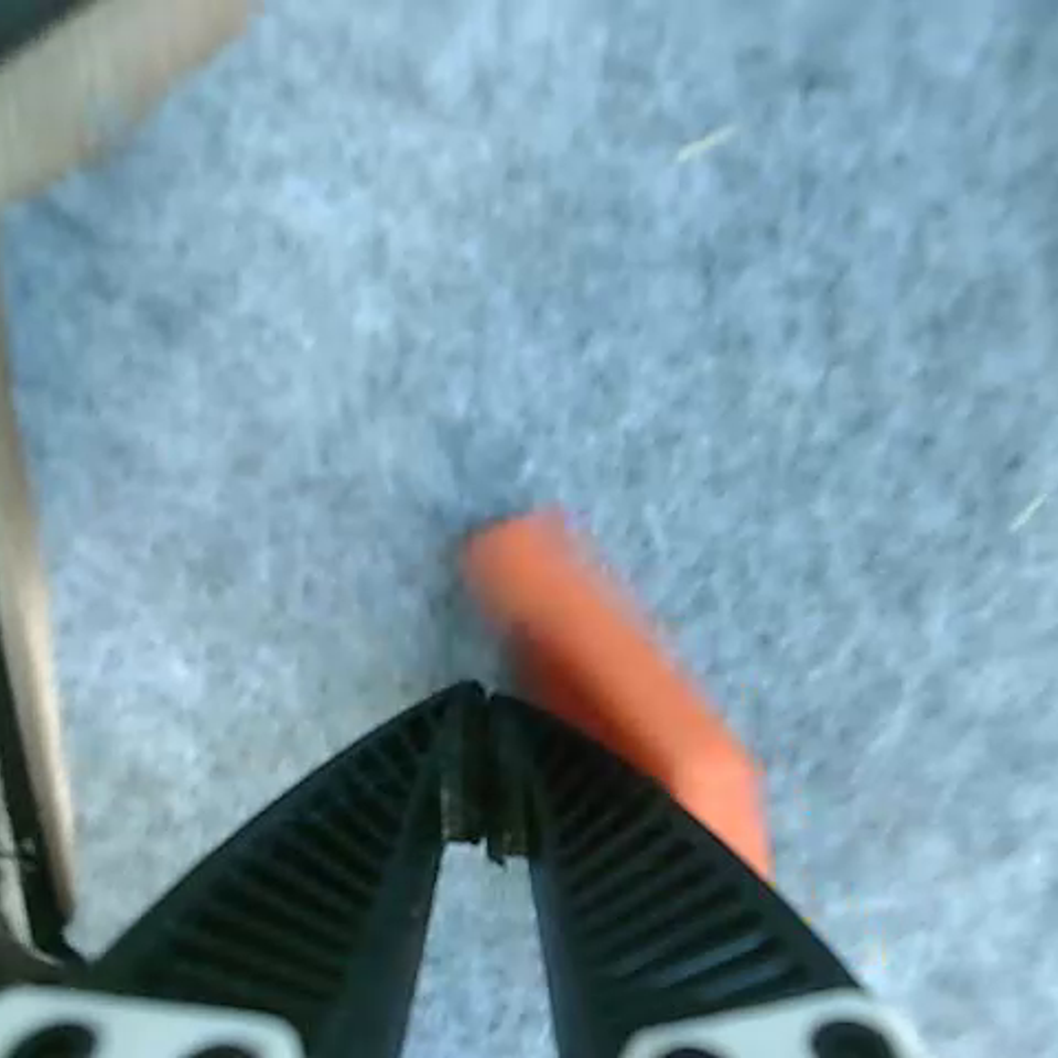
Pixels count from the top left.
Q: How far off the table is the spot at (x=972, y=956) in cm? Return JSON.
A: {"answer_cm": 0.0}
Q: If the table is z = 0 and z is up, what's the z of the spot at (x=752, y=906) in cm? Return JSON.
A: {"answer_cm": 3.4}
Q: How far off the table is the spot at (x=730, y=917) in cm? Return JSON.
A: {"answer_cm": 3.4}
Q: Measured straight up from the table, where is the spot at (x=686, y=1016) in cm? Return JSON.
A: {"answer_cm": 4.4}
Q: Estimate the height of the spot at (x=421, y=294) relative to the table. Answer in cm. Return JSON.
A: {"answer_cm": 0.0}
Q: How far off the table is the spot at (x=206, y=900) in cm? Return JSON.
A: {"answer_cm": 3.4}
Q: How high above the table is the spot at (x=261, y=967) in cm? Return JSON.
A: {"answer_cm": 4.0}
